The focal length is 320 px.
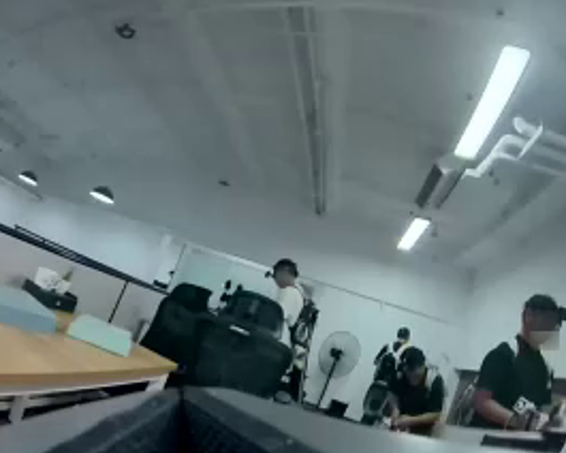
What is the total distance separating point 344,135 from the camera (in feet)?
12.759

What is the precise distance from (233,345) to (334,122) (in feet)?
9.366

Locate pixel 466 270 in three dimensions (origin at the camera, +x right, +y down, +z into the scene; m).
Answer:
(3.250, 0.733, 5.688)

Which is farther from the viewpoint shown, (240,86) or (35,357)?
(240,86)

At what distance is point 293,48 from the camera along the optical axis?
273.7 cm

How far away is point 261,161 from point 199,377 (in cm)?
382.2

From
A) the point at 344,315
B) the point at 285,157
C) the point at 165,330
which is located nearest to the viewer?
the point at 165,330

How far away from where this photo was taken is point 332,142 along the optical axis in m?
3.934

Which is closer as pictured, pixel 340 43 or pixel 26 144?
pixel 340 43

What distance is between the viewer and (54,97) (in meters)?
3.923

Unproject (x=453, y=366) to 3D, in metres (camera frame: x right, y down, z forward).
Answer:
(2.888, 2.204, 5.110)

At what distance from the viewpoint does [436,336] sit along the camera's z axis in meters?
5.272

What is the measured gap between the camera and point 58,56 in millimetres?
3167

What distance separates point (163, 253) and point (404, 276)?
13.447ft

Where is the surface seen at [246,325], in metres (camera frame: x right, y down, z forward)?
(-0.155, 0.464, 1.476)

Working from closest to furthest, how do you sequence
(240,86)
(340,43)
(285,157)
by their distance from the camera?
1. (340,43)
2. (240,86)
3. (285,157)

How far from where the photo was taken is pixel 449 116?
314.2cm

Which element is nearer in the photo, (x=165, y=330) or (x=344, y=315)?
(x=165, y=330)

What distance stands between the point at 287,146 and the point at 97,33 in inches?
108.87

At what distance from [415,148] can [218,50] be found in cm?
239.8

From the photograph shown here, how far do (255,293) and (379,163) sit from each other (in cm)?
313.1

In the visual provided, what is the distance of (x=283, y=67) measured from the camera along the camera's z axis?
314.8 centimetres

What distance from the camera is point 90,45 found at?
3.056 metres
